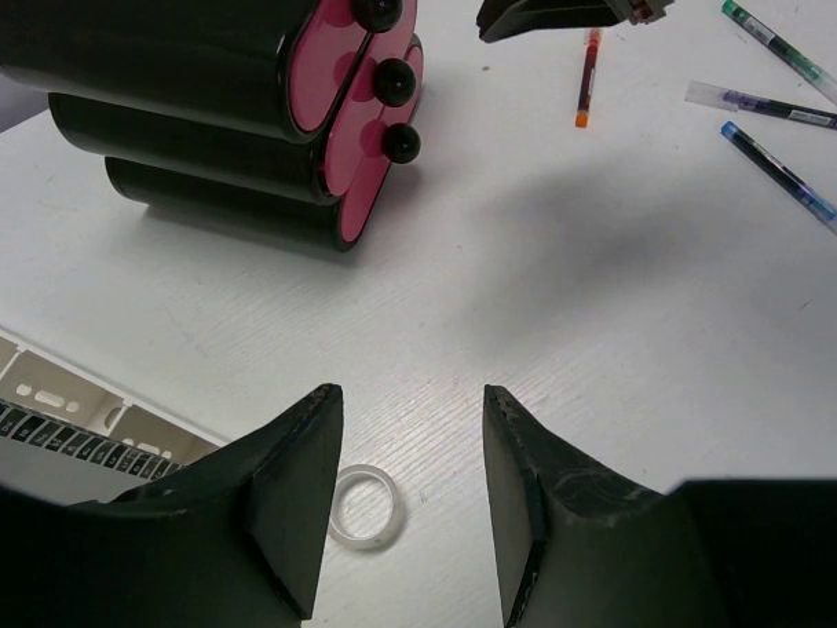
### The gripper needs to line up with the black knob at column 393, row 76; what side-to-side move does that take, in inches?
Best guess: 0.8 in left.

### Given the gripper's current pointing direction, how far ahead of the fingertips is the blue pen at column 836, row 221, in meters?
Around 0.244 m forward.

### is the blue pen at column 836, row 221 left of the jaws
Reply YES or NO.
NO

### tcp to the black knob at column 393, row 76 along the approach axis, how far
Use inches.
10.8 in.

